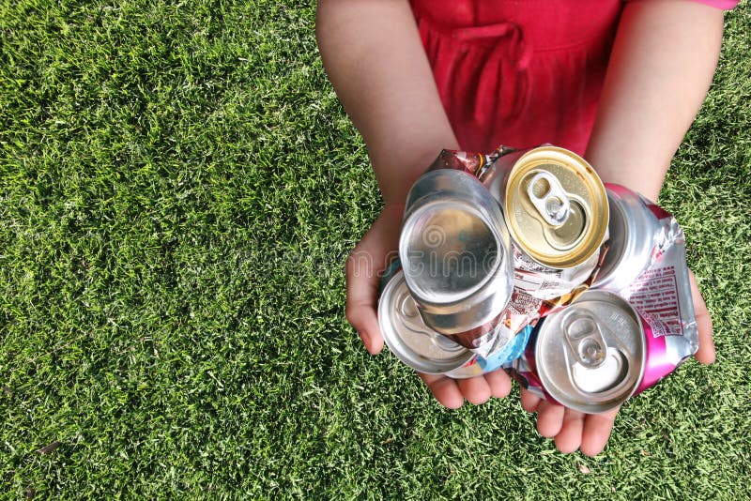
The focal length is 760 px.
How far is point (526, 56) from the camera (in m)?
0.369
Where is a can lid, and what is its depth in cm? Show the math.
Position in the image: (591, 353)
Endpoints: (571, 407), (614, 294)
Size in pixels = √((614 - 571)² + (407 - 294)²) = 121 px
Physical size ≈ 5.6 cm
Depth = focal length × physical size / size in pixels = 760 × 5.6 / 121 = 35.2 cm
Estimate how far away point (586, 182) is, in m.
0.306
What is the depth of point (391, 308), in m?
0.356
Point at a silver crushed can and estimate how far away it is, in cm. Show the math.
Position in the image: (457, 257)
Endpoints: (440, 169), (472, 347)
Size in pixels = √((472 - 440)² + (347 - 169)²) = 181 px
Physical size ≈ 6.9 cm
Depth = focal length × physical size / size in pixels = 760 × 6.9 / 181 = 29.0 cm
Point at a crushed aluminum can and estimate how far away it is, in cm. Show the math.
Position in the image: (651, 279)
Endpoints: (627, 189), (674, 369)
Size in pixels = √((674 - 627)² + (369 - 189)²) = 186 px
Physical size ≈ 8.2 cm
Depth = focal length × physical size / size in pixels = 760 × 8.2 / 186 = 33.5 cm
